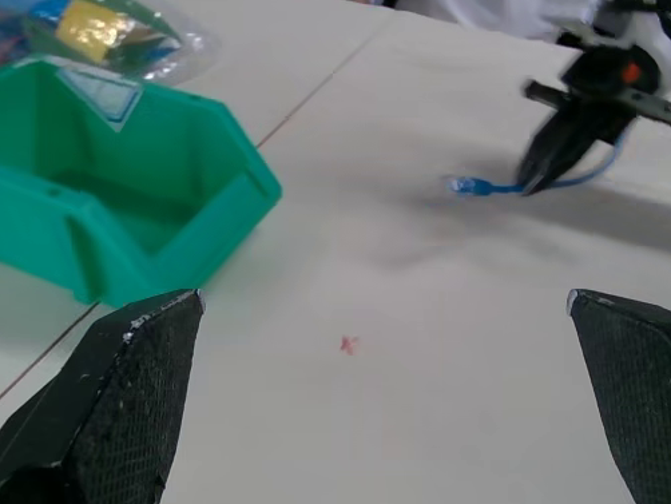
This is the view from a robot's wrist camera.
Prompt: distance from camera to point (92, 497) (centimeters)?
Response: Around 5.9 cm

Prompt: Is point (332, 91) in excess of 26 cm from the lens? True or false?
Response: True

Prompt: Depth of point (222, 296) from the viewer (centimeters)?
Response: Around 28.7 cm

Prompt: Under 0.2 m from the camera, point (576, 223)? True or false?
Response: False

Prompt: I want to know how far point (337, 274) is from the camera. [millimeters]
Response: Around 305 mm

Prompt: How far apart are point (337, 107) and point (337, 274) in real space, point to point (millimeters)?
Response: Around 221 mm

